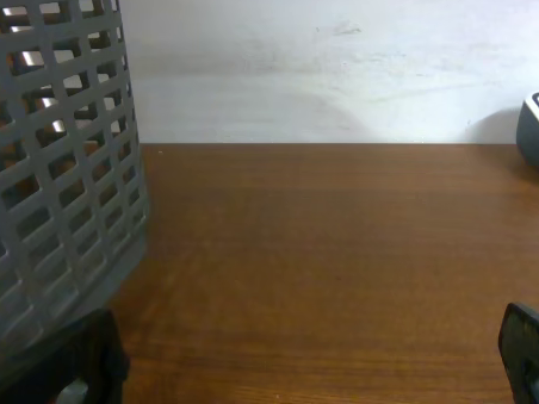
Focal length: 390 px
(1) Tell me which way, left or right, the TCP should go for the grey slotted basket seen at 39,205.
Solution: Left
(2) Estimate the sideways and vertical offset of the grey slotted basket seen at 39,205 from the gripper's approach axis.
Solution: 0.181 metres left, then 0.049 metres down
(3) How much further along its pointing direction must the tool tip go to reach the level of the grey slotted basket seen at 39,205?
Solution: ~0.153 metres
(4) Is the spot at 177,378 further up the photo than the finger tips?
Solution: No
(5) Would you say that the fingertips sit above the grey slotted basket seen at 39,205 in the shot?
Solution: No
